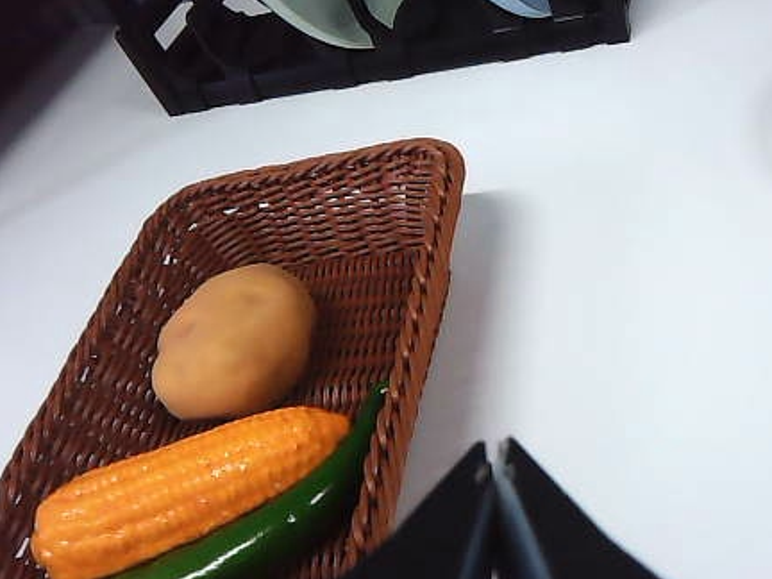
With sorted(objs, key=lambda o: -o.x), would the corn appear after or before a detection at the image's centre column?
after
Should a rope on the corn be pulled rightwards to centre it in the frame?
yes
